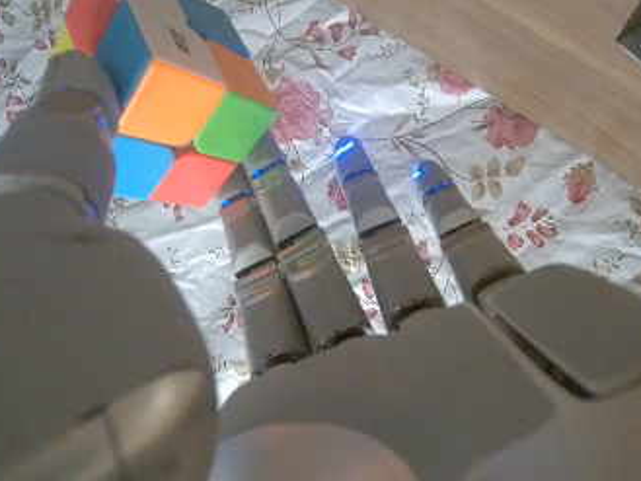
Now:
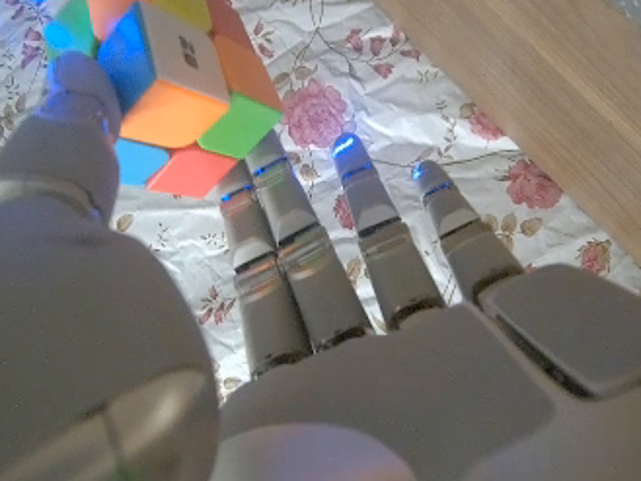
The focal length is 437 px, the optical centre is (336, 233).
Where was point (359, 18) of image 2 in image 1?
[315, 10]
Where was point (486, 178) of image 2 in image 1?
[463, 131]
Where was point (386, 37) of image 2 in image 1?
[344, 22]
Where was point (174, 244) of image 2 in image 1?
[185, 264]
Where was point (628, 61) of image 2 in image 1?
out of view
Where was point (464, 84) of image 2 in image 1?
[425, 48]
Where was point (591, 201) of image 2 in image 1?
[565, 128]
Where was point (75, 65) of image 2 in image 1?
moved
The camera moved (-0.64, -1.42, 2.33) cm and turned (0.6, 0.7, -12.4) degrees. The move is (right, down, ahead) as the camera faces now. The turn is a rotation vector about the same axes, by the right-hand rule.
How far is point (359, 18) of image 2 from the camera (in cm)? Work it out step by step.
Match in image 1: (315, 10)
Lens distortion: small, but non-square pixels can throw off triangulation
Depth by eye ≈ 54.2 cm
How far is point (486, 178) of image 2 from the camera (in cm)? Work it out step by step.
Match in image 1: (463, 131)
Lens distortion: small, but non-square pixels can throw off triangulation
Depth by eye ≈ 50.5 cm
